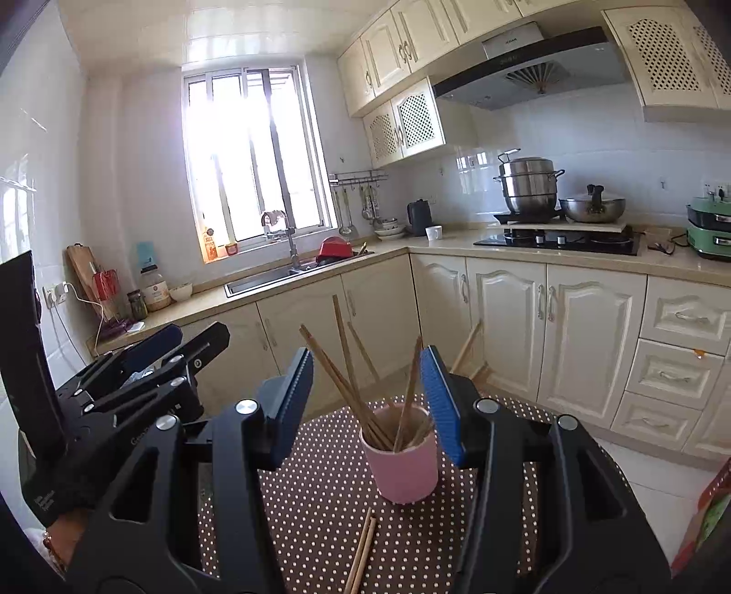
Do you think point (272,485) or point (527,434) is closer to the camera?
I'd say point (527,434).
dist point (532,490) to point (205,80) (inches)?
Close to 98.5 inches.
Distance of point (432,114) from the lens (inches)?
Around 54.3 inches.
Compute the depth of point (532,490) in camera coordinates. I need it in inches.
It's roughly 8.9 inches from the lens.
